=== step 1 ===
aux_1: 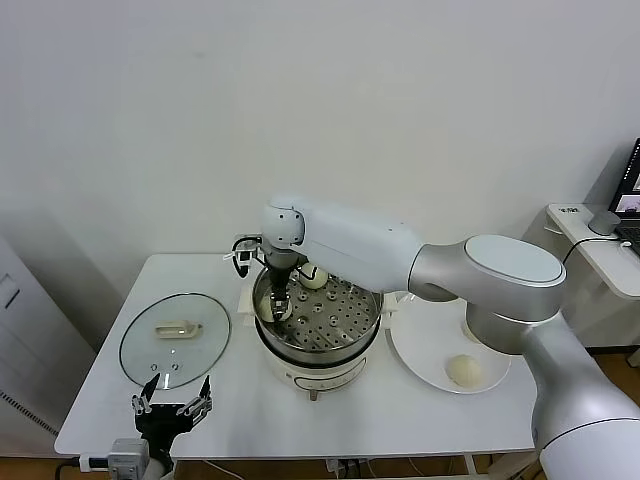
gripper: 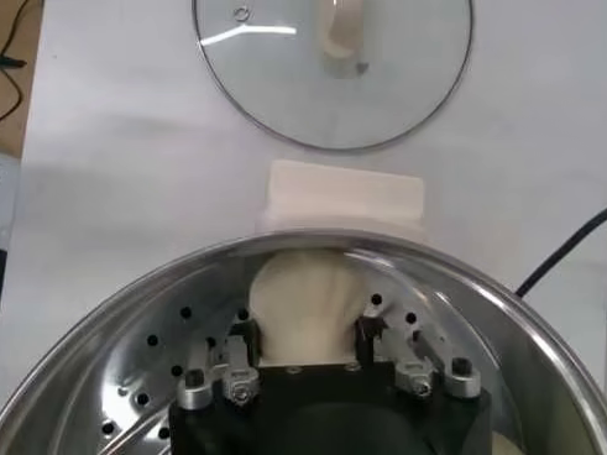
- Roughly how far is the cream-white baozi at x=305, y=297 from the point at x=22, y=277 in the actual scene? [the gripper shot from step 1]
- 289 mm
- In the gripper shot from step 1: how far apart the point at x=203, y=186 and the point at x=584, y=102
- 398 mm
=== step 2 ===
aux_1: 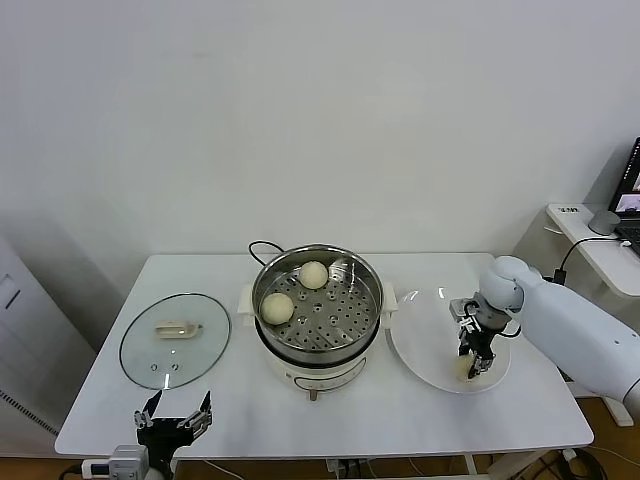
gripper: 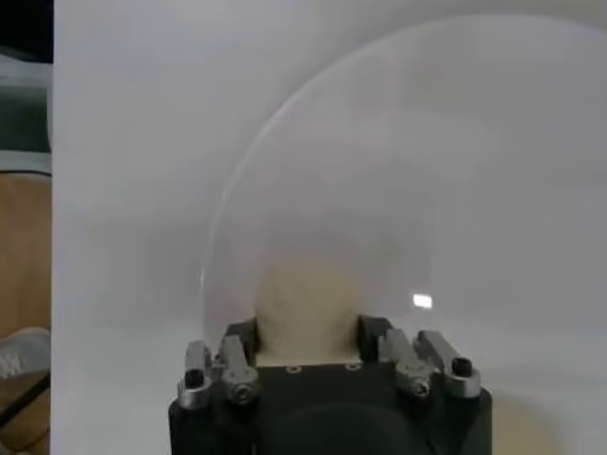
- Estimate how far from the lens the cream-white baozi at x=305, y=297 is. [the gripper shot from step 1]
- 235 mm
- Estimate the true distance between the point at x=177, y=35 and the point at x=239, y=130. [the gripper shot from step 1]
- 112 mm
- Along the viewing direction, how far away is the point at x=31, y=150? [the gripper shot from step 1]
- 371 mm
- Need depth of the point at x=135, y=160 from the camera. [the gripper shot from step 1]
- 379 mm
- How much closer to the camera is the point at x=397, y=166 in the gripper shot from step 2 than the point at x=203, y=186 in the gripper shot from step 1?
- 142 mm
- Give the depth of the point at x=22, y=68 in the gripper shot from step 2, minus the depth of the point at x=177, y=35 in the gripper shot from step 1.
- 322 mm
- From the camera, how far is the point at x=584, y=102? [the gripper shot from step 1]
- 431 mm
